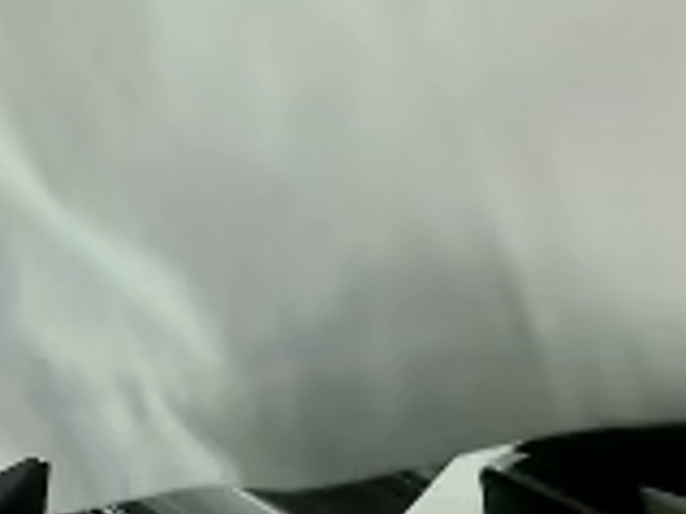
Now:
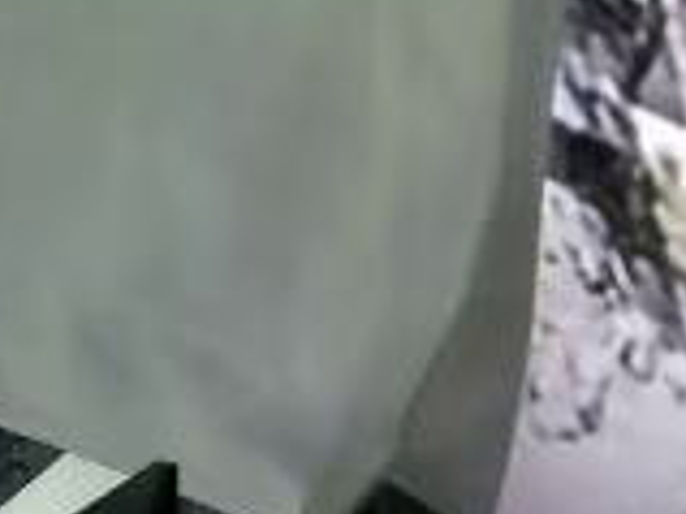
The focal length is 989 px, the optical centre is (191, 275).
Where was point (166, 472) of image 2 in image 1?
on the gripper
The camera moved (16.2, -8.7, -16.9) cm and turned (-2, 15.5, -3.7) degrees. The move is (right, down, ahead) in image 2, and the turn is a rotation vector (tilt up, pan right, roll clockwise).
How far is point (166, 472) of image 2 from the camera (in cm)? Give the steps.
Same point in image 1: it moves with the camera, so can't triangulate
Depth by eye ≈ 18.6 cm
